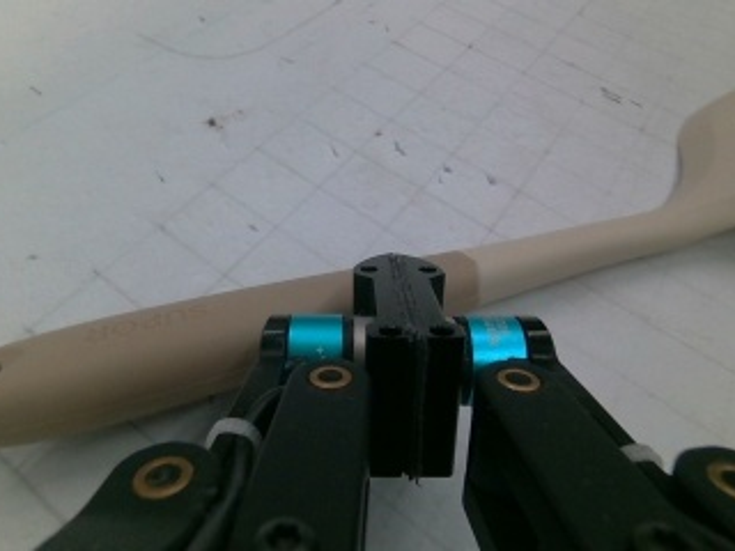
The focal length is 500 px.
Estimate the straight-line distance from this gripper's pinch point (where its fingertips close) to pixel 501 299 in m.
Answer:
0.029

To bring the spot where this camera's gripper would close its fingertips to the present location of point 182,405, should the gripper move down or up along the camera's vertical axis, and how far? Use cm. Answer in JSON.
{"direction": "down", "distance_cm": 1.7}

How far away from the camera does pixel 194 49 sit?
17.4 centimetres

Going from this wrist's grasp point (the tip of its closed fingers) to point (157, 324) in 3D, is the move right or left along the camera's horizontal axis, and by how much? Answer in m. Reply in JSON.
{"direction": "left", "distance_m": 0.042}

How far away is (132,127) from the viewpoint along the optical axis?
0.490 ft

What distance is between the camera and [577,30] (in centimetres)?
21.6

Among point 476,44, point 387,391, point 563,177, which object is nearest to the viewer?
point 387,391

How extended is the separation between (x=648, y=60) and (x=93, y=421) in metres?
0.235

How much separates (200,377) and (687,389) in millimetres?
117

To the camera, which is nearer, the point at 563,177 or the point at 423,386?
the point at 423,386

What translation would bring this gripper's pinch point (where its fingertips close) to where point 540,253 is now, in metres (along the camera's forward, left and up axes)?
(0.011, -0.038, 0.013)

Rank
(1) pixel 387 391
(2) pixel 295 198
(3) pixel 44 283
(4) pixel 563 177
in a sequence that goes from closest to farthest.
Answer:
1. (1) pixel 387 391
2. (3) pixel 44 283
3. (2) pixel 295 198
4. (4) pixel 563 177

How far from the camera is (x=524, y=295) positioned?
0.128 meters

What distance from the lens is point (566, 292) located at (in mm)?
138

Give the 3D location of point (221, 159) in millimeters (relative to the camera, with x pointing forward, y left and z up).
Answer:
(147, 44, 35)

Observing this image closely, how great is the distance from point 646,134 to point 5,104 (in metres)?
0.214

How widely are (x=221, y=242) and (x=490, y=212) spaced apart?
0.078 m

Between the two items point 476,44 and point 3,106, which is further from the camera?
point 476,44

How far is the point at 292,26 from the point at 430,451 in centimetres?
17.1

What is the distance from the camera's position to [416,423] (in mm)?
75

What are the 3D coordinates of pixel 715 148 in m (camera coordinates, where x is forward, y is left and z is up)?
(0.173, -0.118, 0.043)

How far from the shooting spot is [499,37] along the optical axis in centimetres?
20.4

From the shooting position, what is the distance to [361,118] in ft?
0.544

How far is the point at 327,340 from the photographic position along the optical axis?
3.01 inches

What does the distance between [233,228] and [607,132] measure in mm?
135

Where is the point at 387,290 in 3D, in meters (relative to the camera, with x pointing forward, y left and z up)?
(0.086, -0.003, -0.003)

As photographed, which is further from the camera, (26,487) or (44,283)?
(44,283)
